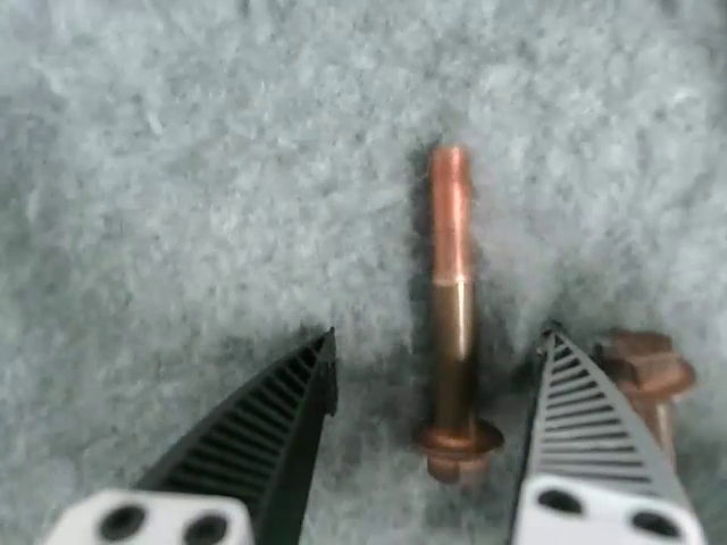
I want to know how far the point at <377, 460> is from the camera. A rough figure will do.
13 cm

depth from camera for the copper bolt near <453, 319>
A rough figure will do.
12 cm

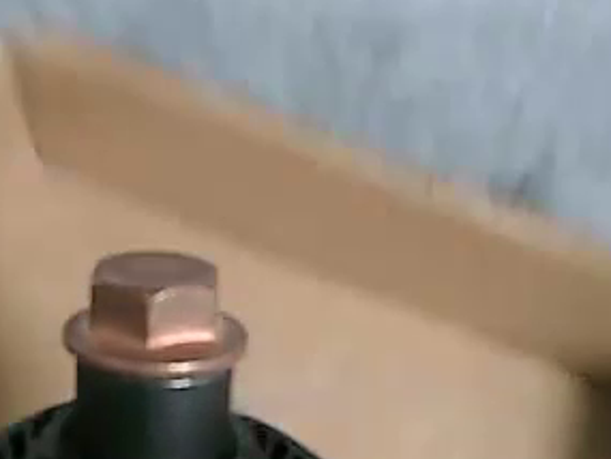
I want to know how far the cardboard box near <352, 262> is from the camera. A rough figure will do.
19 cm

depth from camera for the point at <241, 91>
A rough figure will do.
21 cm

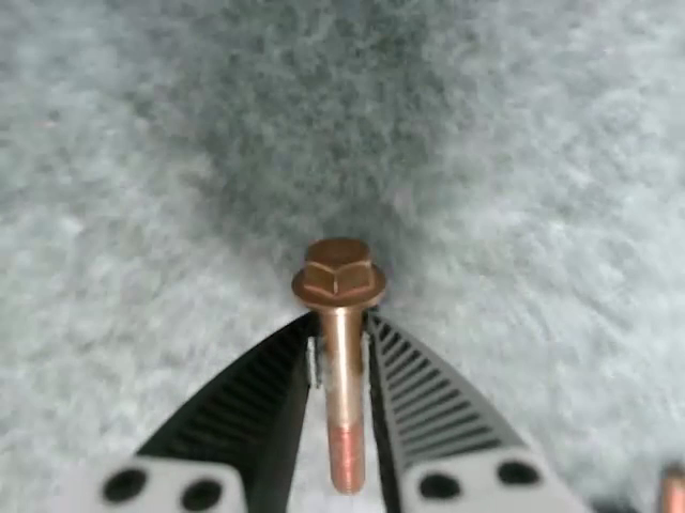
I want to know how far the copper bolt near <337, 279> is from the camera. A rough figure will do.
11 cm

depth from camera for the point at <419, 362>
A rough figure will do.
11 cm

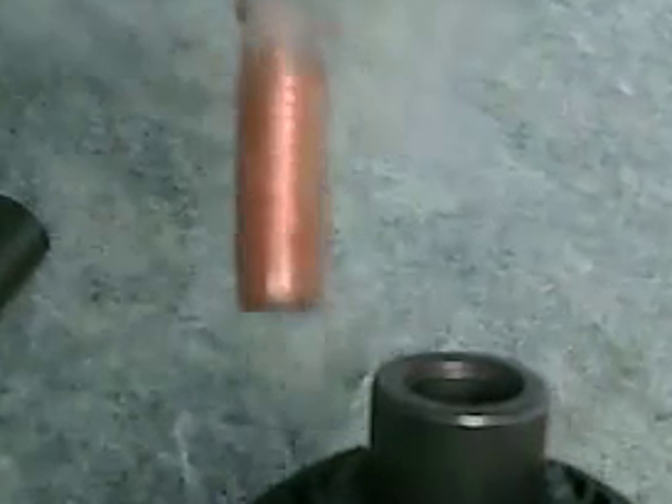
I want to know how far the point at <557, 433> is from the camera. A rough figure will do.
24 cm

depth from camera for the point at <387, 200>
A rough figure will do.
28 cm

